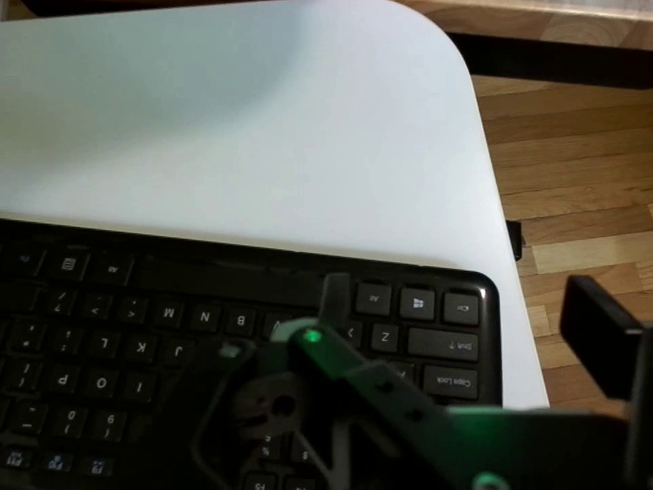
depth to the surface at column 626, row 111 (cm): 113.0
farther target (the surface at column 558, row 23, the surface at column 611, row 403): surface at column 611, row 403
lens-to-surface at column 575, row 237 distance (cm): 103.3
